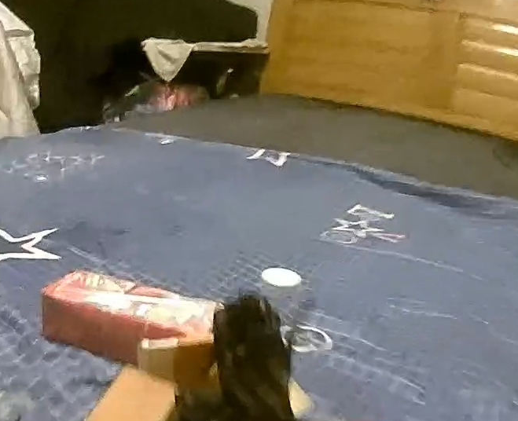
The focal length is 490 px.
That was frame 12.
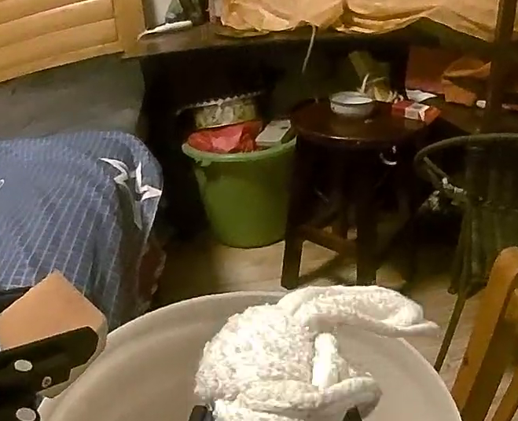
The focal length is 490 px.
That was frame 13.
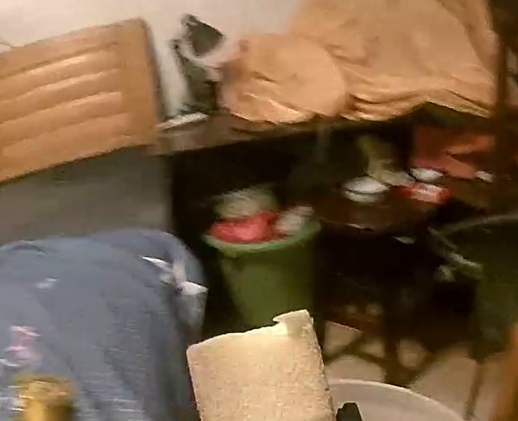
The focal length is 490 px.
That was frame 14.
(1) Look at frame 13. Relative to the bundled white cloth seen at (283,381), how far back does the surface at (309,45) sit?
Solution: roughly 107.4 centimeters
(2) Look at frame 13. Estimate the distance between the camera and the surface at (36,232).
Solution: roughly 51.5 centimeters
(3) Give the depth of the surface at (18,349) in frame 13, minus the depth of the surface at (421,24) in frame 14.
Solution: -115.3 centimeters
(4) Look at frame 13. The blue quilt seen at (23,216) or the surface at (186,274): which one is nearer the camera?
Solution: the blue quilt seen at (23,216)
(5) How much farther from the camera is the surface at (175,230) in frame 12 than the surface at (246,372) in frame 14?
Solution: 46.7 centimeters
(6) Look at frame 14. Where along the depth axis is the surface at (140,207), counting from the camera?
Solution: roughly 120.3 centimeters
